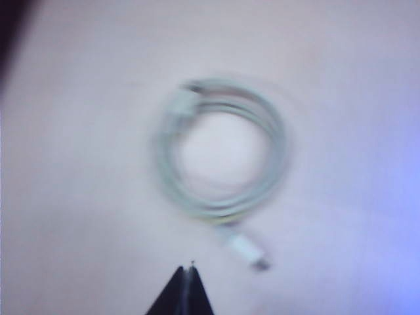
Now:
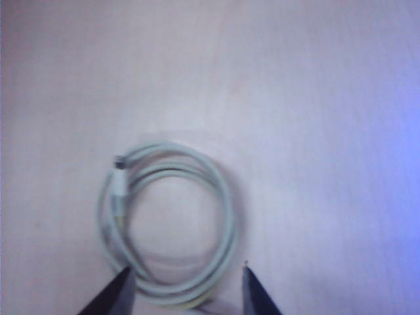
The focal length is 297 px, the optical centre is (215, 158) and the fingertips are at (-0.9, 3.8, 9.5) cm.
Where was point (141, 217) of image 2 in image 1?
[197, 140]
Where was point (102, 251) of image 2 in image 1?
[156, 156]
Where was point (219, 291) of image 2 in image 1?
[248, 218]
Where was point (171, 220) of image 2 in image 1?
[223, 149]
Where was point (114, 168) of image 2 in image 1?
[187, 90]
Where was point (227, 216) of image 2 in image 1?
[279, 154]
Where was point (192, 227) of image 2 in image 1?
[240, 159]
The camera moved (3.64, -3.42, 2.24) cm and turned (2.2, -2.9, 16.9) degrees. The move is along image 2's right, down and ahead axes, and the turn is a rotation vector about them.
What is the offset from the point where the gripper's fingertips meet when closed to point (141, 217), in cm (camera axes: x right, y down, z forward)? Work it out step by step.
Same point in image 1: (197, 140)
Lens distortion: small
Corrected for the turn = (197, 140) rotated by (-2.2, 2.9, -16.9) degrees = (209, 155)
Shift in x = 209 − 141 = 68 px
Pixels from centre = 209 − 215 = -6 px
Depth = (focal length × move right − pixels from centre × move ahead) ÷ shift = (297 × 3.64 − (-6) × 2.24) ÷ 68 = (1081.08 − (-13.44)) ÷ 68 = 1094.52 ÷ 68 = 16.1 cm
Right of the camera = (x − centre x) × depth ÷ focal length = (141 − 215) × 16.1 ÷ 297 = -4.0 cm
Down from the camera = (y − centre y) × depth ÷ focal length = (217 − 158) × 16.1 ÷ 297 = 3.2 cm
From the fingertips = (right, down, depth) − fingertips = (-4.0, 3.2, 16.1) − (-0.9, 3.8, 9.5) = (-3.1, -0.6, 6.6) cm
Would closing now pinch that exact spot? no
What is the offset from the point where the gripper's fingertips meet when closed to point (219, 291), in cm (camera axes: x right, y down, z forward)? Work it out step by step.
Same point in image 1: (248, 218)
Lens distortion: small
Corrected for the turn = (248, 218) rotated by (-2.2, 2.9, -16.9) degrees = (281, 216)
Shift in y = 216 − 291 = -75 px
Pixels from centre = 216 − 158 = 58 px
Depth = (focal length × move down − pixels from centre × move ahead) ÷ shift = (297 × (-3.42) − 58 × 2.24) ÷ (-75) = (-1015.74 − 129.92) ÷ (-75) = -1145.66 ÷ (-75) = 15.3 cm
Right of the camera = (x − centre x) × depth ÷ focal length = (219 − 215) × 15.3 ÷ 297 = 0.2 cm
Down from the camera = (y − centre y) × depth ÷ focal length = (291 − 158) × 15.3 ÷ 297 = 6.9 cm
From the fingertips = (right, down, depth) − fingertips = (0.2, 6.9, 15.3) − (-0.9, 3.8, 9.5) = (1.1, 3.1, 5.8) cm
Would closing now pinch that exact spot? no
